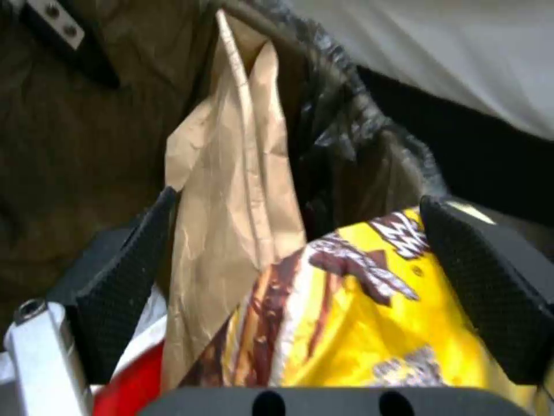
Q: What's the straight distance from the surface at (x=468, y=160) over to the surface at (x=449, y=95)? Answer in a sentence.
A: The distance is about 12.2cm.
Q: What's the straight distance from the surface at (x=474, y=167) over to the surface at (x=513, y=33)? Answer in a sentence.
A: The distance is about 19.6cm.
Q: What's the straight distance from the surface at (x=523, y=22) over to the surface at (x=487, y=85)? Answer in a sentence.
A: The distance is about 7.7cm.
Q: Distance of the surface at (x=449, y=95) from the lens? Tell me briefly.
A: About 51.1cm from the camera.
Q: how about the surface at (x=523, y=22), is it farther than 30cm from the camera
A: yes
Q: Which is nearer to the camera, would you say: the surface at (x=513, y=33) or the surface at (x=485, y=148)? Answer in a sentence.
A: The surface at (x=513, y=33) is the nearer one.
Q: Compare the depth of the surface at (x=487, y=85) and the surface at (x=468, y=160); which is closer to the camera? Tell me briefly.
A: Should be the surface at (x=487, y=85).
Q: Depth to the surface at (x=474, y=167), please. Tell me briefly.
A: About 57.0cm from the camera.
